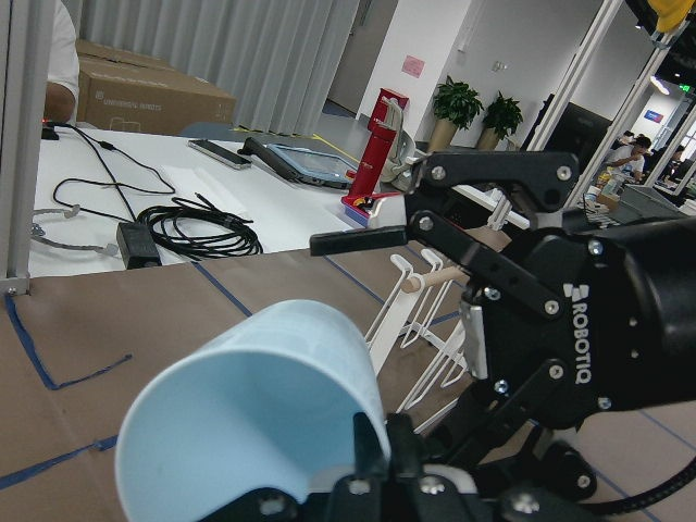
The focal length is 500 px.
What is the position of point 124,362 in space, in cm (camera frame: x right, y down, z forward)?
(-22.3, 9.8, 49.6)

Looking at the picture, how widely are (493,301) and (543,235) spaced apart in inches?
1.27

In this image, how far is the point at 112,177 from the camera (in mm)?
1012

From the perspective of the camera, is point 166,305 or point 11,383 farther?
point 166,305

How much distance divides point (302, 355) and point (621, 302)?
4.76 inches

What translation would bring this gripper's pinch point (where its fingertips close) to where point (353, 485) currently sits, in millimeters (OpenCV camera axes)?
(-12, -8, -48)

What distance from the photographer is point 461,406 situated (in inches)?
8.31

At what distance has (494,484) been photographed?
21.6 cm

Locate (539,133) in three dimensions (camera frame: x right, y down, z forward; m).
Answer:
(0.472, -0.324, 1.258)

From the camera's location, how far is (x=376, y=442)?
13.8 centimetres

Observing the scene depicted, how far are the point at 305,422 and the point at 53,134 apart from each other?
111.8 centimetres

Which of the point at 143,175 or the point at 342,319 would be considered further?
the point at 143,175

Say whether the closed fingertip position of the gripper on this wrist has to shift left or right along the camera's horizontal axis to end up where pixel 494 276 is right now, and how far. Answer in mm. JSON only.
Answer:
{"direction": "right", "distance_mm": 41}

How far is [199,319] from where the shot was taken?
0.599 m

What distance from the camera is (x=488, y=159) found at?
187 millimetres

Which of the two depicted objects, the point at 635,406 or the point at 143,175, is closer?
the point at 635,406

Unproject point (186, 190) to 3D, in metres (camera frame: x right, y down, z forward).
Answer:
(-0.351, -0.155, 1.079)

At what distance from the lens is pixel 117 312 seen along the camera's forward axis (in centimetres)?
55.6

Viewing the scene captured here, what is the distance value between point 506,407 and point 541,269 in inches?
2.14

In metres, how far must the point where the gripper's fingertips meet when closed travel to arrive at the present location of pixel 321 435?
0.046

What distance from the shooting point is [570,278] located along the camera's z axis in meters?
0.193

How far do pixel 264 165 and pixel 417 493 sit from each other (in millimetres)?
1370

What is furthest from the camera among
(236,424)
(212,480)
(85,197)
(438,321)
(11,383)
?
(85,197)

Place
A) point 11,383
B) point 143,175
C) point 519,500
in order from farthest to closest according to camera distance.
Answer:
point 143,175, point 11,383, point 519,500

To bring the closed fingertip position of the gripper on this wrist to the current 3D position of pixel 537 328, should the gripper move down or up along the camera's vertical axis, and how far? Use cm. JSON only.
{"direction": "up", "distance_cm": 3.2}

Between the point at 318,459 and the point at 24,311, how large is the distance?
0.445 metres

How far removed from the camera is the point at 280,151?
146.0cm
